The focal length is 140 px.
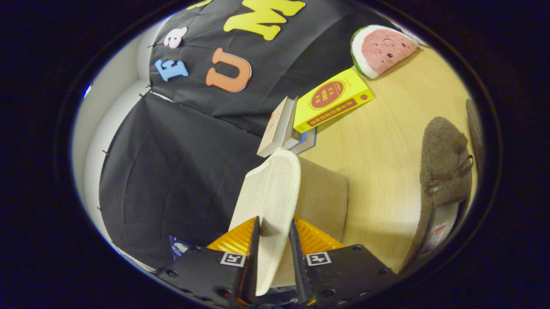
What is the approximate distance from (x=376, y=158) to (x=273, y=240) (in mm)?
243

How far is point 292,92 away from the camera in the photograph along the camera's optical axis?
719 millimetres

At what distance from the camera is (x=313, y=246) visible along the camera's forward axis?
0.076 m

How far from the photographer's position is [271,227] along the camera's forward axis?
122 mm

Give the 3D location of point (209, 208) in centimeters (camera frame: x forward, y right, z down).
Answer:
(87.2, -51.6, 44.4)

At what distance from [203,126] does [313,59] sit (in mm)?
942

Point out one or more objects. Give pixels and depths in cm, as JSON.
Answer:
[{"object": "wooden table", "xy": [386, 141], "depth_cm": 21.1}]

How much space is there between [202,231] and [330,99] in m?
1.209

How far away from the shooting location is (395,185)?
161 mm

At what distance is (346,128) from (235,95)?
30.56 inches

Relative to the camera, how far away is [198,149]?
0.934 m

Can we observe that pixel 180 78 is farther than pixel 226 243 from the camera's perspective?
Yes

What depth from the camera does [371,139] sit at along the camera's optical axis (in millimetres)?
253

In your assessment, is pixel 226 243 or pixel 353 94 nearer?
pixel 226 243

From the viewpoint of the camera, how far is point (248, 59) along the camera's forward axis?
0.558 m

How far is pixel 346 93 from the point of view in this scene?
310 mm

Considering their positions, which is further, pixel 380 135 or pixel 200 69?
pixel 200 69

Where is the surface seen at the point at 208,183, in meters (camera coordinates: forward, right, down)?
(0.912, -0.524, 0.229)
